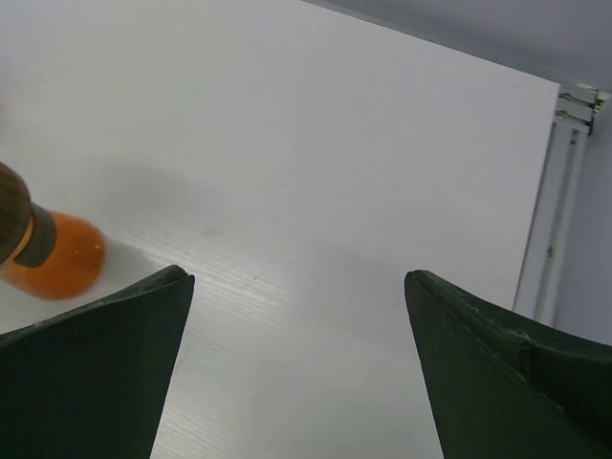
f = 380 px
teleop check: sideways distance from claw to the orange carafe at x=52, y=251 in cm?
left: 21.6
